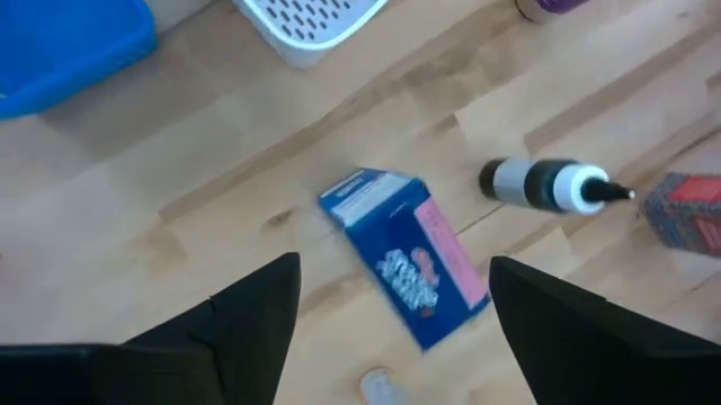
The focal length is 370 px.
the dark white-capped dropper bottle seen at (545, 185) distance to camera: 21.8 centimeters
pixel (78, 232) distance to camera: 23.7 centimeters
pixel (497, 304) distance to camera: 10.2 centimeters
